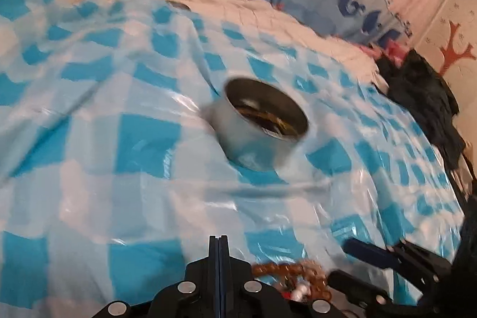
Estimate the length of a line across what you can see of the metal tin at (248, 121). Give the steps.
Actual span ≈ 8.8 cm
Edges: (215, 101), (293, 148)
Span in pixels = √((293 - 215)² + (148 - 101)²) = 91 px
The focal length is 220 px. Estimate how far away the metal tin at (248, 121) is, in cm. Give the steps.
Depth = focal length × actual span / span in pixels = 220 × 8.8 / 91 = 21.3 cm
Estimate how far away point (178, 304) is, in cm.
6.9
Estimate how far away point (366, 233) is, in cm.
21.8
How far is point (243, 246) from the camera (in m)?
0.17
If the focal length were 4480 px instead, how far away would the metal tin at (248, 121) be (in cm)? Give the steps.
Depth = focal length × actual span / span in pixels = 4480 × 8.8 / 91 = 433.2 cm
